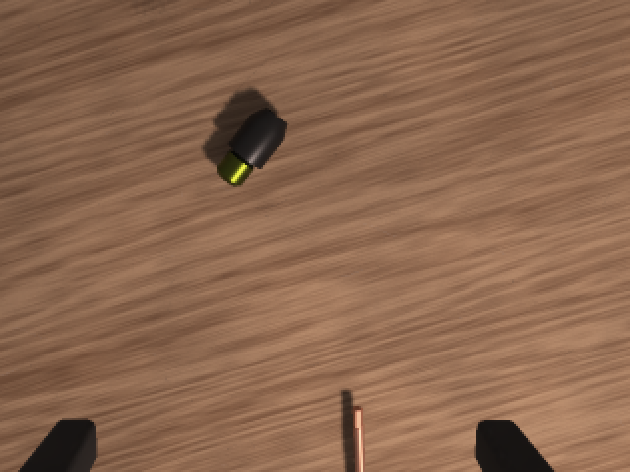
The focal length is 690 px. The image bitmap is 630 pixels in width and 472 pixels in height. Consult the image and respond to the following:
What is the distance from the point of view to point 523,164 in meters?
0.337

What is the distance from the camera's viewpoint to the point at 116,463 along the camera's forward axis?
0.360 m

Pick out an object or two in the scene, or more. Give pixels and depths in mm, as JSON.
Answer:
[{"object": "plug", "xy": [252, 146], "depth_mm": 306}]

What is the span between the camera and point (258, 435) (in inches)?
14.23

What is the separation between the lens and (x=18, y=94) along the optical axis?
312 mm

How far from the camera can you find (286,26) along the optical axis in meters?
0.314

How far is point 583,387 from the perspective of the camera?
1.206 ft

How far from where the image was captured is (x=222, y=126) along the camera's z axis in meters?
0.322

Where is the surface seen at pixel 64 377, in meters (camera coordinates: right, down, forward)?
(-0.128, 0.072, 0.346)

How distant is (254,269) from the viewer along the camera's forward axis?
34.0 centimetres
